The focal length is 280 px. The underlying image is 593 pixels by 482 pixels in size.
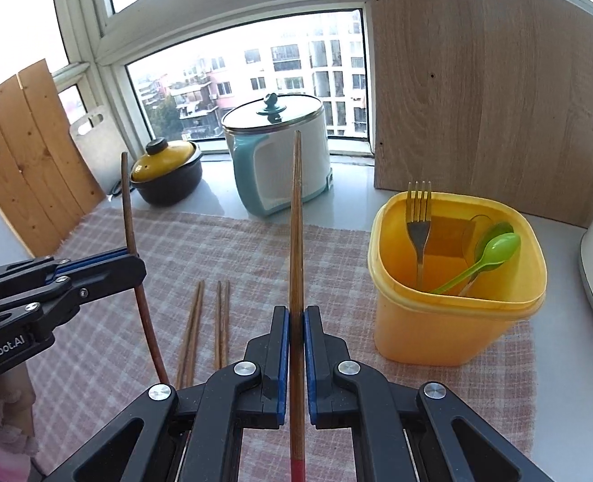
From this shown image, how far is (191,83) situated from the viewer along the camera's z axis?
0.572 metres

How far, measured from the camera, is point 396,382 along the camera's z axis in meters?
0.239

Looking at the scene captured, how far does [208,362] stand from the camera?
28.2cm

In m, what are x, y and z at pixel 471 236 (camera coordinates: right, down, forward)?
(0.169, -0.005, 0.230)

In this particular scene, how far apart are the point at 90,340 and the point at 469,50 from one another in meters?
0.706

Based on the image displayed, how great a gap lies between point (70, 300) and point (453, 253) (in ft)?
1.007

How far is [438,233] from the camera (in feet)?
0.794

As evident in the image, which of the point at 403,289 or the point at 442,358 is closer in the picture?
the point at 403,289

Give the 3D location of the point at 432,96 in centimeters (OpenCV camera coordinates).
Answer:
(20.4, -21.7, 34.0)

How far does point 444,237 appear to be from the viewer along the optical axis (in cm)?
24.2

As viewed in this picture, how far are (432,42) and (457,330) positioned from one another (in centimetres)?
38.0

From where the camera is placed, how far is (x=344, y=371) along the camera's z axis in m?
0.076

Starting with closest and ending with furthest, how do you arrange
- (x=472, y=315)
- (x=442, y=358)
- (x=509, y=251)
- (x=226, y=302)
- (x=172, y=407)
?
(x=172, y=407), (x=472, y=315), (x=509, y=251), (x=442, y=358), (x=226, y=302)

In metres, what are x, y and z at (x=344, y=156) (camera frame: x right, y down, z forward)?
(0.101, -0.176, 0.554)

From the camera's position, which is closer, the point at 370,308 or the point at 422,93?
the point at 370,308

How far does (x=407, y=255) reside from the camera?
0.265 metres

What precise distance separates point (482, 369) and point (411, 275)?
0.452 ft

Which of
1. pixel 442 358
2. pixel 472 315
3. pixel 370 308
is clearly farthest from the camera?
pixel 370 308

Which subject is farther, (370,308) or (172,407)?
(370,308)

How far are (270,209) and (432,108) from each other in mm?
302

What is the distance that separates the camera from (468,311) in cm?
14.3

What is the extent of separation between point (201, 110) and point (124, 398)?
0.647m

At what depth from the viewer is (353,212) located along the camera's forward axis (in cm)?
43.3
